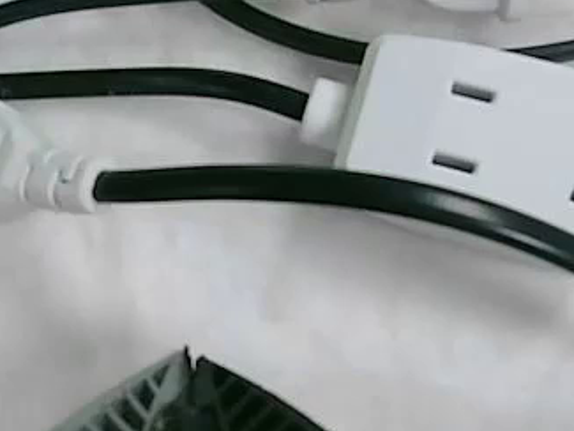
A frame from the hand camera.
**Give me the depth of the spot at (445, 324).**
16.6 cm

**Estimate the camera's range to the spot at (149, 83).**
16.0 cm

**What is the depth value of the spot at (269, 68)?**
18.1 cm

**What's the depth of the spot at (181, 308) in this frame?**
17.1 cm

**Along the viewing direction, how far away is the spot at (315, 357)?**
16.8 cm

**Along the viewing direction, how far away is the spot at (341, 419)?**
16.6 cm

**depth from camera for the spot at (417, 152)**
15.1 cm

